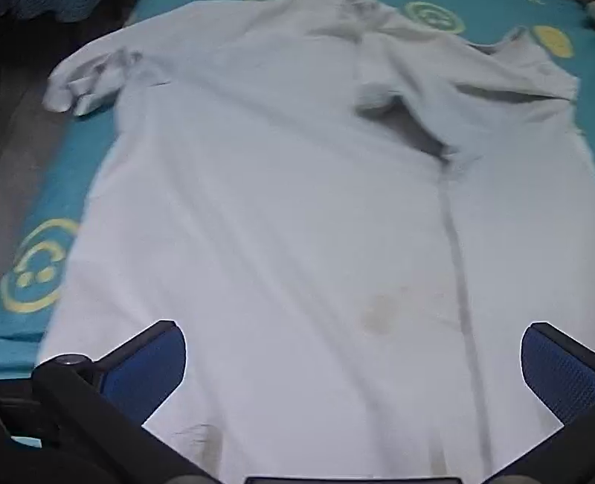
Input: Determine the distance from the shirt at (335, 198) to the faint stain at (387, 310).
A: 134 mm
B: 96 mm
Output: B: 96 mm
Input: Estimate the camera's range to the spot at pixel (412, 161).
A: 236 mm
B: 438 mm
Output: B: 438 mm
Input: I need to know: is the shirt at (335, 198) over 160 mm from the camera?
A: Yes
B: No
Output: A: Yes
Input: depth of the faint stain at (387, 310)
A: 192 mm
B: 605 mm
C: 341 mm
Output: C: 341 mm
